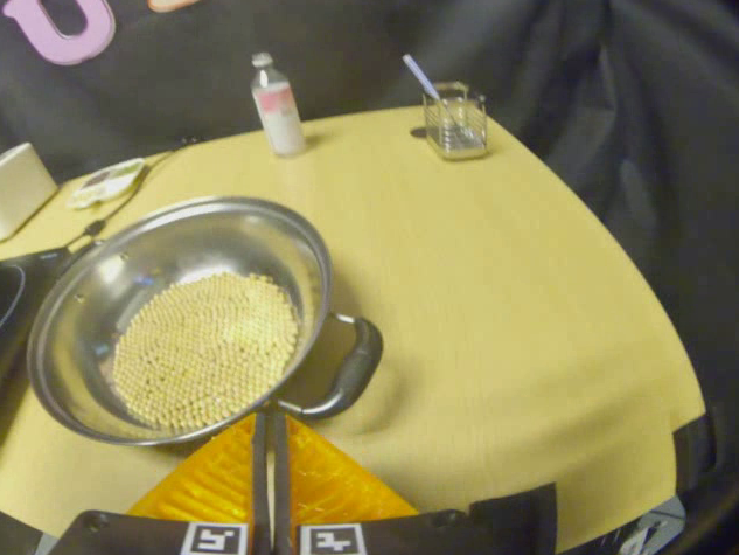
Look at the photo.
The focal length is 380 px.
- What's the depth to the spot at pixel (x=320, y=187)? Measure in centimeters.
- approx. 50.0 cm
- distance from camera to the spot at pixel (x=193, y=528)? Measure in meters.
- approx. 0.060 m
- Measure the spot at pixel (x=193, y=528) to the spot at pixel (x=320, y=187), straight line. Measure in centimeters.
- approx. 48.6 cm
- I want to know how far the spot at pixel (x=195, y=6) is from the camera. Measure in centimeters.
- approx. 46.3 cm
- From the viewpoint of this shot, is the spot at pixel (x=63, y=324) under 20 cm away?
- nope
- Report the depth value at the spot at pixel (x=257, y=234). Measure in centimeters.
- approx. 34.6 cm
